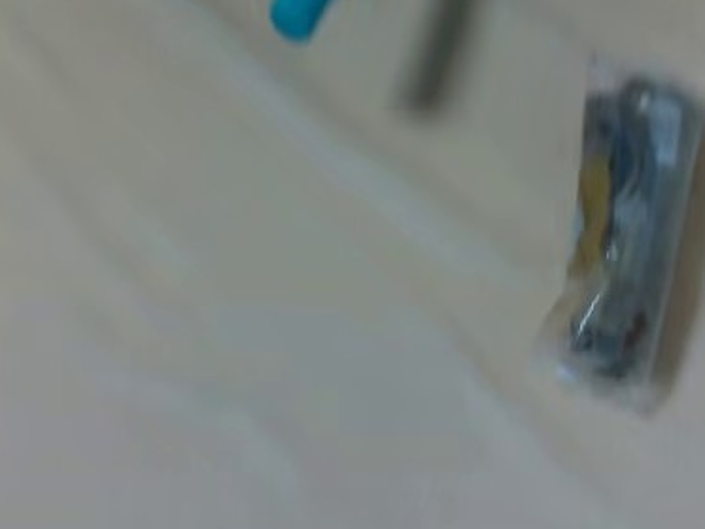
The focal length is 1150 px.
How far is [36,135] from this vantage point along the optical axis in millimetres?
502

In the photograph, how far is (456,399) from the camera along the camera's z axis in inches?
18.35

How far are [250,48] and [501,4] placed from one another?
112 millimetres

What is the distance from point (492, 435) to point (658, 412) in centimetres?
6.5

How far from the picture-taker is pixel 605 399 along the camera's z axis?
462mm

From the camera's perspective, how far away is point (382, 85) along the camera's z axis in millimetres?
495

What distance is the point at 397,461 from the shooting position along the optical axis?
0.463 meters

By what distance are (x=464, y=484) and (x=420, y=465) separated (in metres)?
0.018

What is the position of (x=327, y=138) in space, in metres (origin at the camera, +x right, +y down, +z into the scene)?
(-0.011, -0.054, 0.492)

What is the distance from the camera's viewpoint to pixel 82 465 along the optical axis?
1.547 ft

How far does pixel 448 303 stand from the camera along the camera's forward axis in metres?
0.474

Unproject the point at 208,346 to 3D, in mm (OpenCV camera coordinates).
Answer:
(-59, 34, 478)

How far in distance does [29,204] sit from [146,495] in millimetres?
134

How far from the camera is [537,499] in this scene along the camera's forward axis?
0.456 metres

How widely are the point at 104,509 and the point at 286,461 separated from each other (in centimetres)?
7.5

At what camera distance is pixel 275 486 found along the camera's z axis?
46.4cm

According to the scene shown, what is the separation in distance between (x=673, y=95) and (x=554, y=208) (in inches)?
2.59

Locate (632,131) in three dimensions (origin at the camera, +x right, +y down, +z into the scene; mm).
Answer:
(108, -52, 445)
